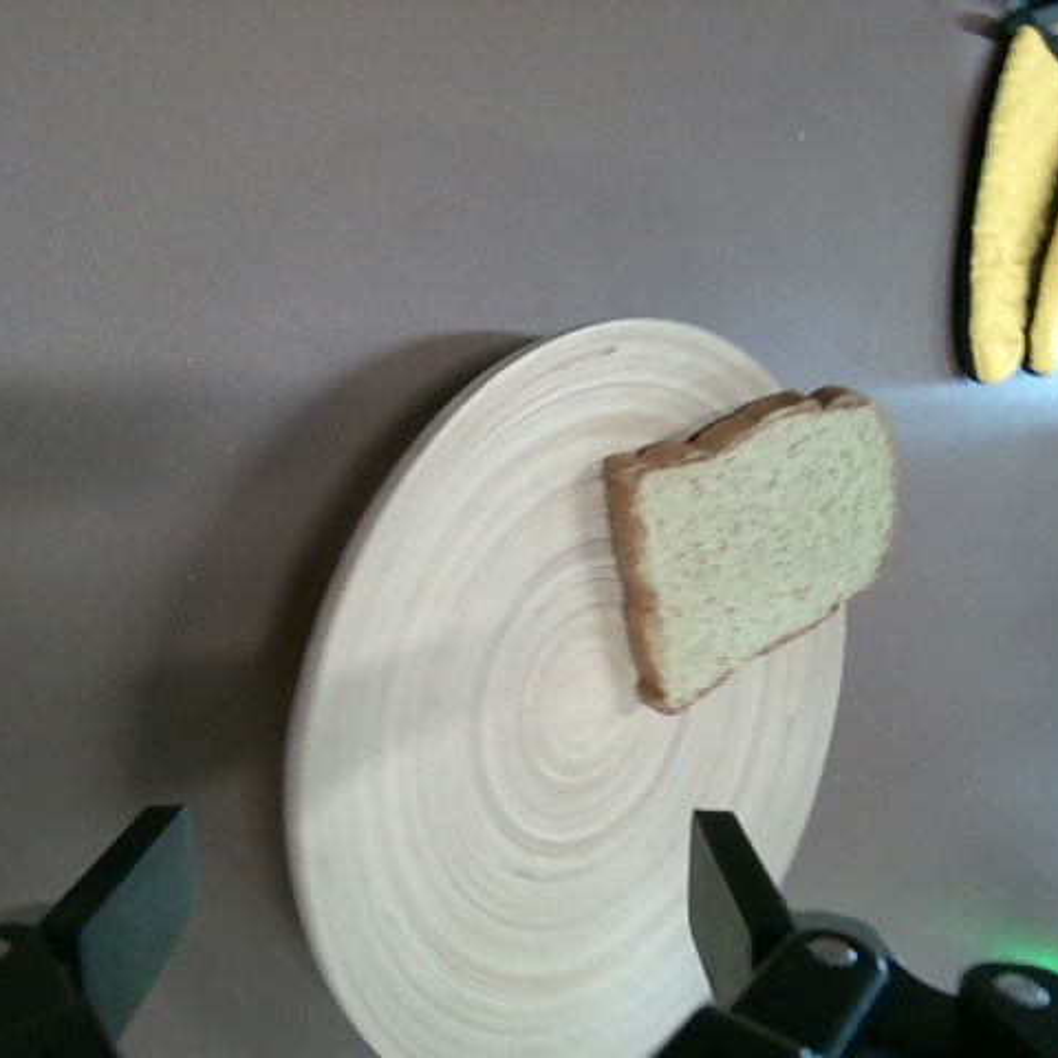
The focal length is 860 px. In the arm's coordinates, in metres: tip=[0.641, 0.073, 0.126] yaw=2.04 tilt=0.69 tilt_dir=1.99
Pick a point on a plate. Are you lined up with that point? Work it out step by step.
Plate: pixel (510, 838)
Spot straight below the gripper: (198, 708)
Gap right in the picture ≈ 0.115 m
Gap up in the picture ≈ -0.076 m
Picture right, in the arm's axes = (cos(yaw), sin(yaw)) = (cos(2.04), sin(2.04)) = (-0.452, 0.892)
Picture up, in the arm's axes = (-sin(yaw), cos(yaw)) = (-0.892, -0.452)
Move = gap right × picture right + gap up × picture up = 0.115 × (-0.452, 0.892) + (-0.076) × (-0.892, -0.452) = (0.016, 0.137) m
New position = tip + move = (0.641, 0.073) + (0.016, 0.137) = (0.657, 0.210) m
Length of the move = √(0.016² + 0.137²) = 0.138 m
Lined up (within 0.02 m)? 0.138 ≥ 0.02, so no
